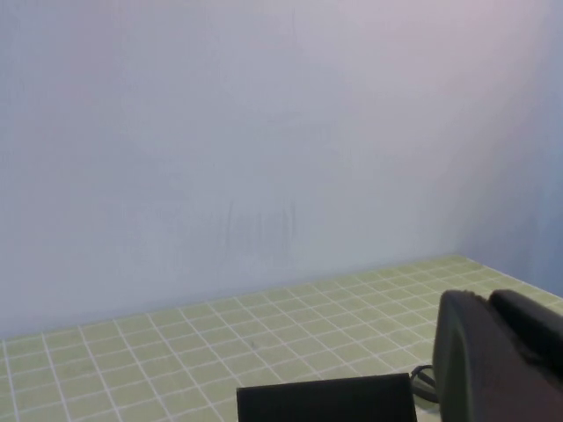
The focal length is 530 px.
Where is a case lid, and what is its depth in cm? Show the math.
Location: (325, 400)
Edges: (237, 397), (413, 397)
Apparent size = 413 - 237 = 176 px
Physical size ≈ 16.3 cm
Distance from the camera = focal length × physical size / apparent size = 530 × 16.3 / 176 = 49.1 cm
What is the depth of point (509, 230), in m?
1.13
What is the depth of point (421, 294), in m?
0.89
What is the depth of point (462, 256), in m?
1.07
